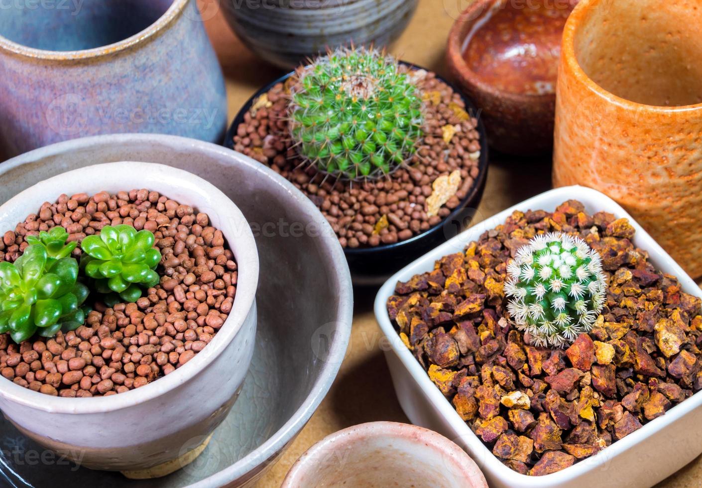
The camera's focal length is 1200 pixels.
From the viewpoint of this photo, the black round ceramic dish seen at x=419, y=243 is 42 centimeters away.
The pot foot seen at x=169, y=464 sits 37 centimeters from the camera.
Checking the spot at x=508, y=403 against the pot rim seen at x=455, y=211, the farther from the camera turns out to be the pot rim seen at x=455, y=211.
Along the camera's viewing axis, the red lava rock seen at x=551, y=462 is 35 centimeters out.
The camera sees the spot at x=282, y=146 at a depth of 45 centimeters.
From where the picture was taken, the spot at x=14, y=377 is about 33 centimeters away.
